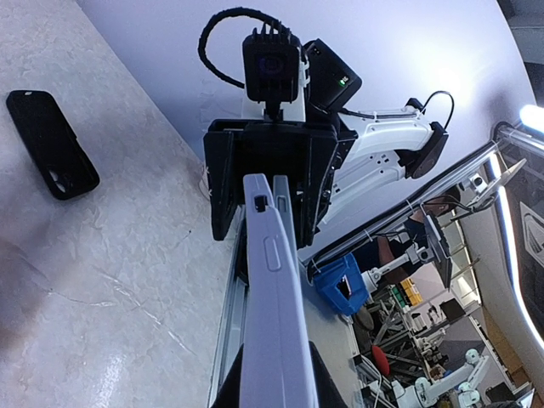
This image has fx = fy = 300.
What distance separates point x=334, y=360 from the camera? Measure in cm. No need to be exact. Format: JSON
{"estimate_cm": 64}
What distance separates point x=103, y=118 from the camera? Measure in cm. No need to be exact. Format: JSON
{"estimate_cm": 40}
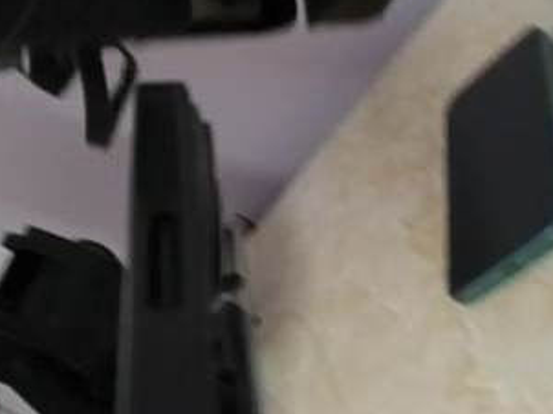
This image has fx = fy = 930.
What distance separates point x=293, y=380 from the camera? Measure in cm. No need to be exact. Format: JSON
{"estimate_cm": 49}
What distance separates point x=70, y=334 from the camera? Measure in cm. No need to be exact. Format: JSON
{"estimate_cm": 46}
